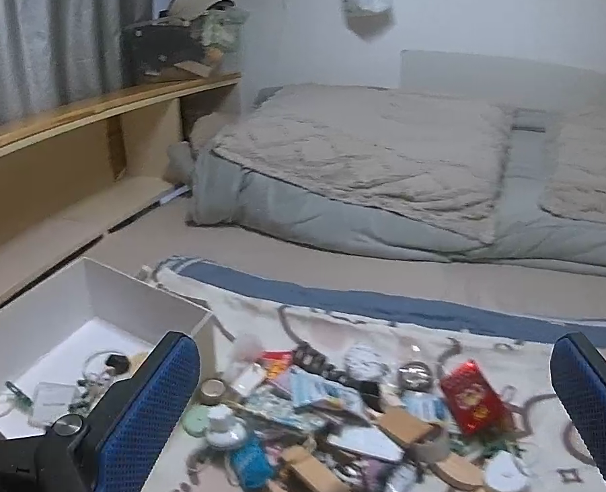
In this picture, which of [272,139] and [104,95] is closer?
[272,139]

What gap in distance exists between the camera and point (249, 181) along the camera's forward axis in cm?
95.7

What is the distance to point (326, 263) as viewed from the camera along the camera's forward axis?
34.25 inches

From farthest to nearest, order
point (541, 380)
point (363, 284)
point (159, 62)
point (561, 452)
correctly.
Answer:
1. point (159, 62)
2. point (363, 284)
3. point (541, 380)
4. point (561, 452)

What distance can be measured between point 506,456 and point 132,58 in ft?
4.765

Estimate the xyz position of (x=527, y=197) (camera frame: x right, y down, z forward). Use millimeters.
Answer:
(504, -107, 835)

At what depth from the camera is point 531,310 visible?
0.662m

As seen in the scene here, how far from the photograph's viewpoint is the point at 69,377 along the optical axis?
0.529 meters

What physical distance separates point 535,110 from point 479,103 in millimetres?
175

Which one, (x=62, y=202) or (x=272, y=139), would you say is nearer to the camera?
(x=272, y=139)

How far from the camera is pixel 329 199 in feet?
3.036

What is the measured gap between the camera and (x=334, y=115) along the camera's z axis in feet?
3.363

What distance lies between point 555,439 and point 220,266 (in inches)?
26.05

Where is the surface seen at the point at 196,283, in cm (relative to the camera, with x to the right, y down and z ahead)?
(-19.6, 6.9, 74.1)

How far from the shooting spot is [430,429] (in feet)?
1.356

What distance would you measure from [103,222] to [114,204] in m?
0.121

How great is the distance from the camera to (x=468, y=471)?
382 mm

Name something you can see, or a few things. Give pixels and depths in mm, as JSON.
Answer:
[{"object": "red packet", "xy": [473, 396], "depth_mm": 441}, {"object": "white box", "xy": [132, 291], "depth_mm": 586}, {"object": "patterned blanket", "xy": [508, 337], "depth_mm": 567}]
